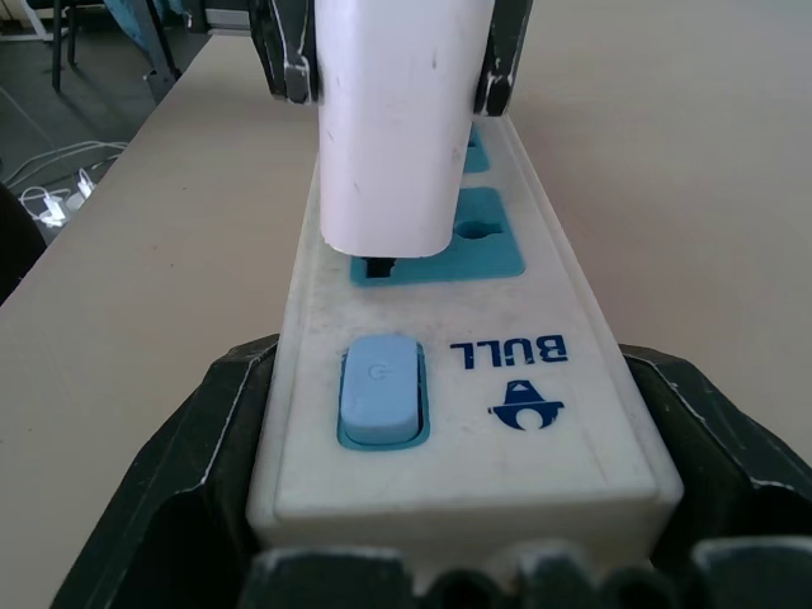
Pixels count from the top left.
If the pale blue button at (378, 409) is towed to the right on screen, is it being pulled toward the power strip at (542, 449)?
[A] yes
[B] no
A
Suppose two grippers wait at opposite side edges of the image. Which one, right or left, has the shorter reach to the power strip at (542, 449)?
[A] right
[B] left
A
